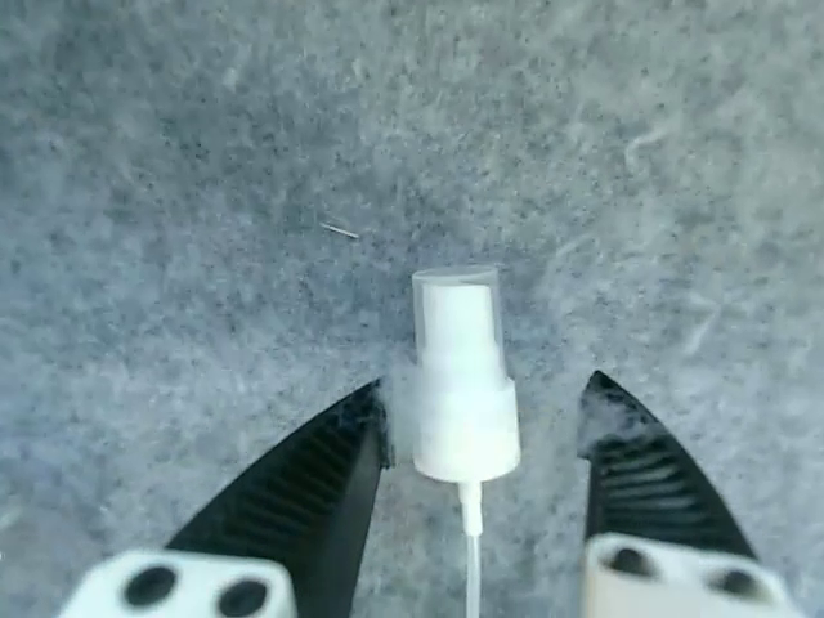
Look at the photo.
Give the true size of the white cap along its longest axis. Report lengths in centimetres. Round it.
Answer: 4 cm
How wide should I open the fingers to get around the white cap? Report lengths in centimetres. Round it.
Answer: 2 cm
Range to the white cap? Report lengths in centimetres. Round it.
Answer: 11 cm
